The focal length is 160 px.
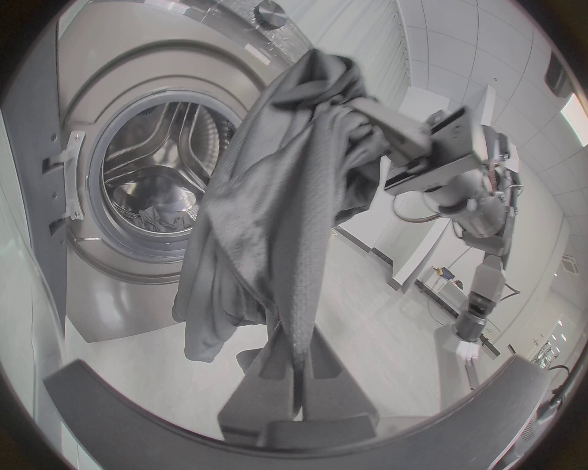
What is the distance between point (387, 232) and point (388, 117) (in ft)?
8.42

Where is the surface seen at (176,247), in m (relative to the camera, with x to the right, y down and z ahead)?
(-0.273, 0.030, 0.321)

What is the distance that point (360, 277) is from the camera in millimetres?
1487

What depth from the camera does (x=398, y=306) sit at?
1294 mm

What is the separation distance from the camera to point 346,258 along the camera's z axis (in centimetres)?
176.6

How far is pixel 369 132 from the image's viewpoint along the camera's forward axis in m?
0.10

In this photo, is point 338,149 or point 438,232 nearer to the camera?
point 338,149

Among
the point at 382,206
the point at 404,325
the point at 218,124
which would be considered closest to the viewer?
the point at 218,124

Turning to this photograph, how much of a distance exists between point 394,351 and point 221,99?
4.429ft

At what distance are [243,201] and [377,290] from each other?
1657mm

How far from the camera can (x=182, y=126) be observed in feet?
1.21

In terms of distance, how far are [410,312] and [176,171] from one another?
82.26 inches

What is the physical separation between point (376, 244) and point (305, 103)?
2.67 metres

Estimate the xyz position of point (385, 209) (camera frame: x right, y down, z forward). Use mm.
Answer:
(1346, -359, 2103)

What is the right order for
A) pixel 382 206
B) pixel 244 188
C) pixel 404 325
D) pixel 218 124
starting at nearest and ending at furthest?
pixel 244 188, pixel 218 124, pixel 404 325, pixel 382 206

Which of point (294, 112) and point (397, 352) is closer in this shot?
point (294, 112)

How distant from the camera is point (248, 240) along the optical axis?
9.3 centimetres

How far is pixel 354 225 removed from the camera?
95.28 inches

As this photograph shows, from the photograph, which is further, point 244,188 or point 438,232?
point 438,232

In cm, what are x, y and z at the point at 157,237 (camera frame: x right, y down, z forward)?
(-32.3, 0.8, 30.9)

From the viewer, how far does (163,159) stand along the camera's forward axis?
1.305 feet

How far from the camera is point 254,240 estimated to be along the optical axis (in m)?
0.09

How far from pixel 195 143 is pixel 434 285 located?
9.758 feet
